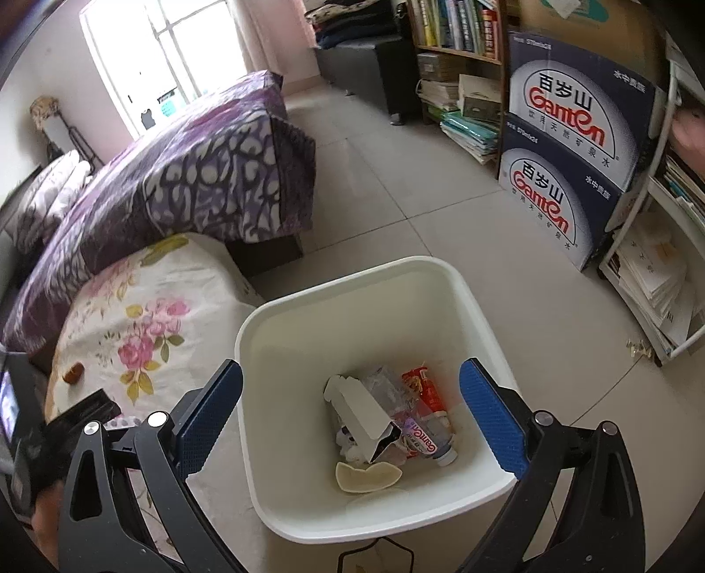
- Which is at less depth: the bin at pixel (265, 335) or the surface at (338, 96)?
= bin at pixel (265, 335)
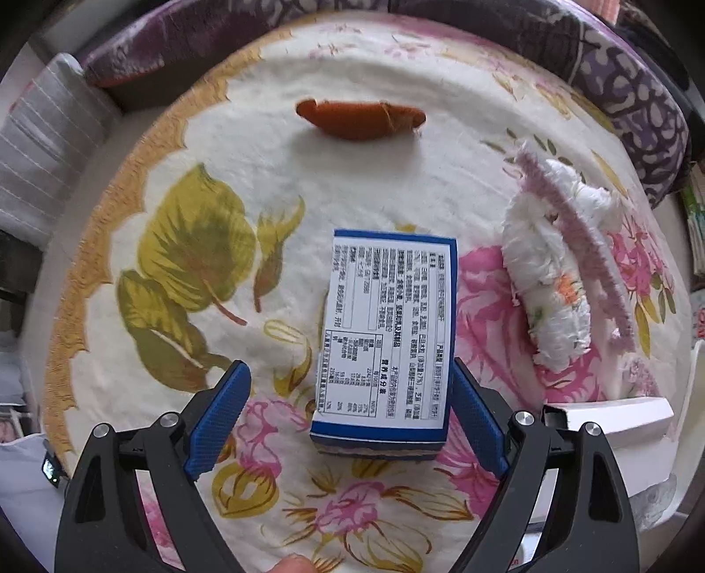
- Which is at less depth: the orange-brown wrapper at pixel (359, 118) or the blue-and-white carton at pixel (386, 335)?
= blue-and-white carton
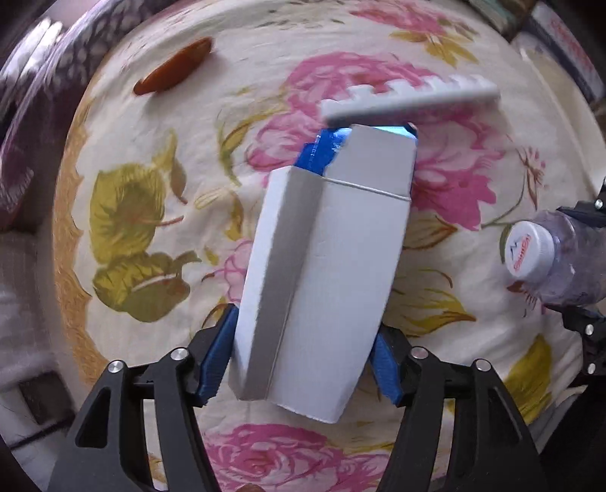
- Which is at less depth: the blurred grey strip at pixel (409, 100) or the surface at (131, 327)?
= blurred grey strip at pixel (409, 100)
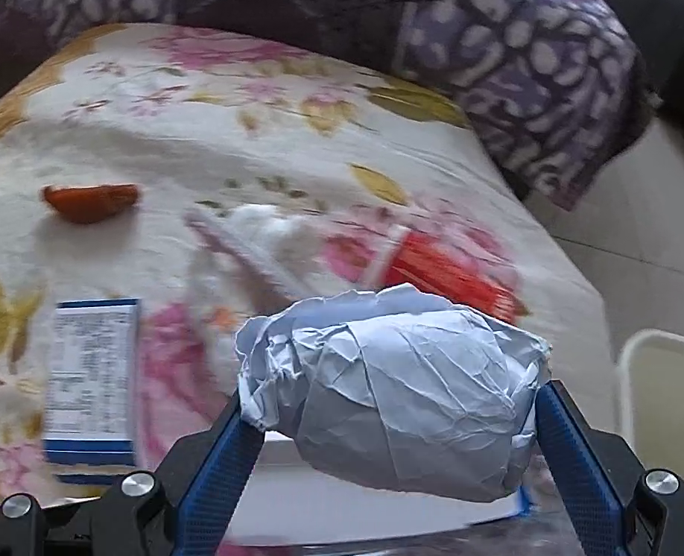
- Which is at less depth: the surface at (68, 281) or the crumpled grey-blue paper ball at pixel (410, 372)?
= crumpled grey-blue paper ball at pixel (410, 372)
